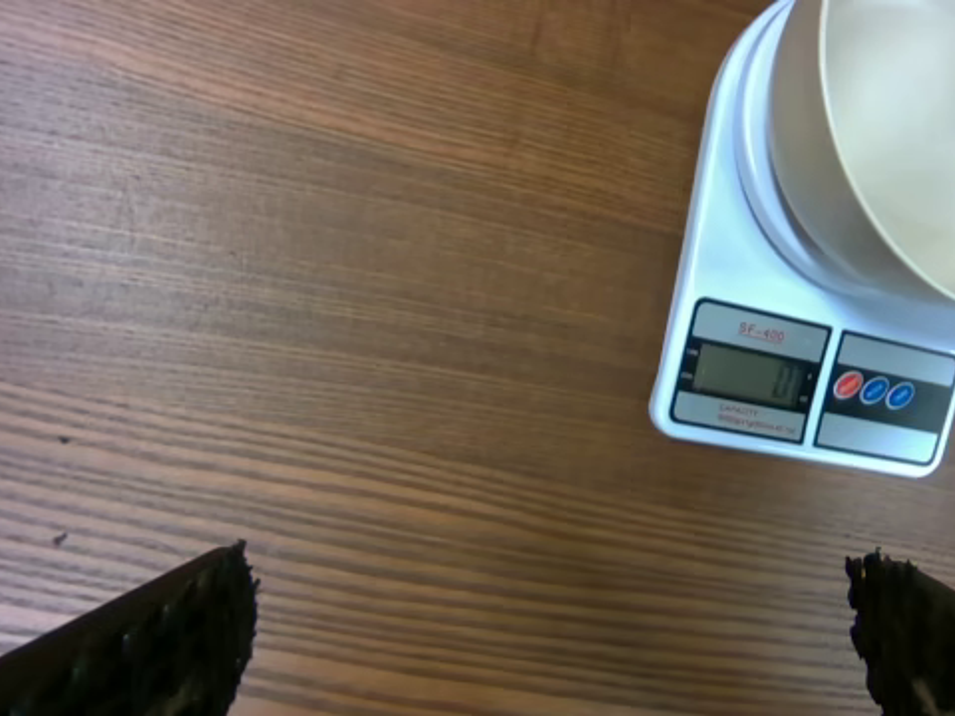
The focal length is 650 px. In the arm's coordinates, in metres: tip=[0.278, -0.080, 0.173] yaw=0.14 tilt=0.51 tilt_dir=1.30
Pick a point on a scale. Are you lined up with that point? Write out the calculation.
Scale: pixel (812, 364)
Where the gripper would land: (471, 440)
Error right in the image ≈ 0.151 m
Error up in the image ≈ 0.033 m
Image right, in the arm's axes = (cos(yaw), sin(yaw)) = (cos(0.14), sin(0.14)) = (0.990, 0.140)
Image up, in the arm's axes = (-sin(yaw), cos(yaw)) = (-0.140, 0.990)
Move = error right × image right + error up × image up = 0.151 × (0.990, 0.140) + 0.033 × (-0.140, 0.990) = (0.145, 0.054) m
New position = tip + move = (0.278, -0.080) + (0.145, 0.054) = (0.423, -0.026) m
Distance to move = √(0.145² + 0.054²) = 0.155 m
Lined up (within 0.02 m)? 0.155 ≥ 0.02, so no
